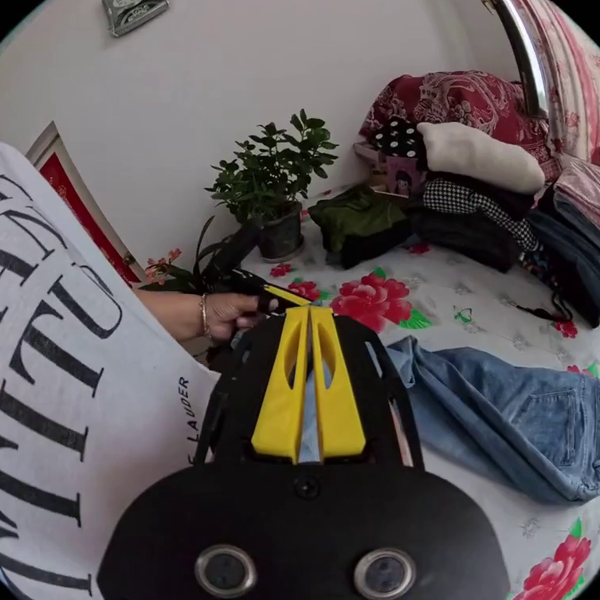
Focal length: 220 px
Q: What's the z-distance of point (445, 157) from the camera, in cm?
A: Maybe 57.0 cm.
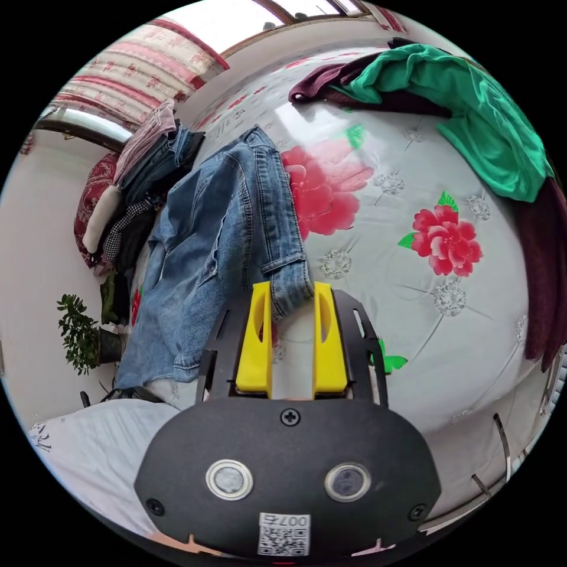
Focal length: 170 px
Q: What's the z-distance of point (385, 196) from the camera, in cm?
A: Maybe 19.7 cm.
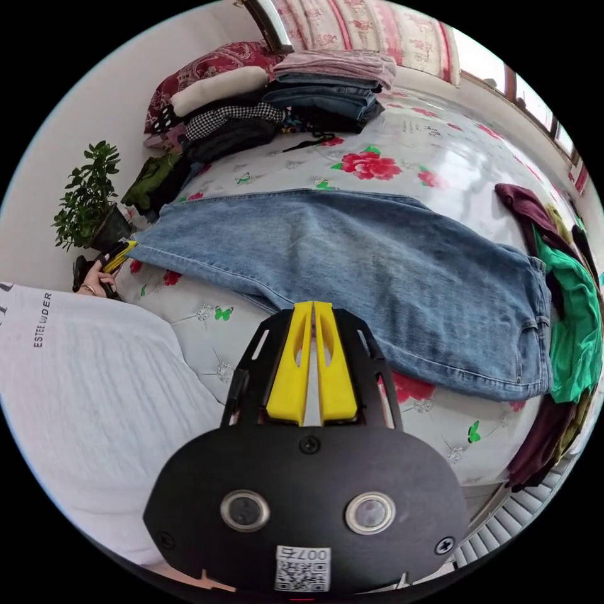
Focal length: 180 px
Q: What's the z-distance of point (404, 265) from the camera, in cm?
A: Maybe 30.4 cm.
